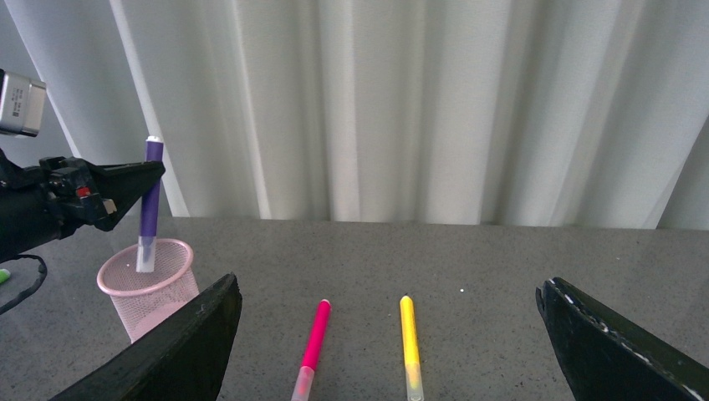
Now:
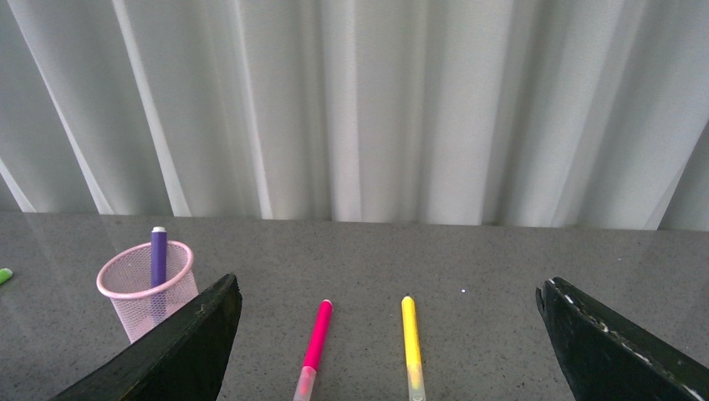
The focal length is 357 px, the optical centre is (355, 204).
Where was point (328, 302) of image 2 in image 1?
[326, 301]
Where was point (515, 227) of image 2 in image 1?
[514, 226]
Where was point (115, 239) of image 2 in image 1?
[114, 239]
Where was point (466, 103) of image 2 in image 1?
[464, 102]
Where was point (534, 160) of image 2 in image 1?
[533, 160]
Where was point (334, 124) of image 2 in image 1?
[332, 123]
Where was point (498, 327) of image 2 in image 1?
[497, 326]
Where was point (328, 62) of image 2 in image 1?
[326, 61]
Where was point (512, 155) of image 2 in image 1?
[510, 155]
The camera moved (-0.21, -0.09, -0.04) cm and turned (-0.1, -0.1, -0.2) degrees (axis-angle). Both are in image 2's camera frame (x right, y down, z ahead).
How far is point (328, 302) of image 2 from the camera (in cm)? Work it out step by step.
Same point in image 1: (326, 301)
Lens distortion: small
Without the rotation = (326, 301) rotated by (0.1, 0.1, 0.2) degrees = (326, 300)
Shift in x = 326 - 328 = -2 px, too small to triangulate
Estimated depth ≈ 44.7 cm
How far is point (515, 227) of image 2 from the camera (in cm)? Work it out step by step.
Same point in image 1: (514, 226)
Lens distortion: small
Without the rotation = (514, 226) rotated by (0.1, 0.1, 0.2) degrees = (515, 226)
Shift in y = 226 - 227 = -1 px, too small to triangulate
Estimated depth ≈ 62.1 cm
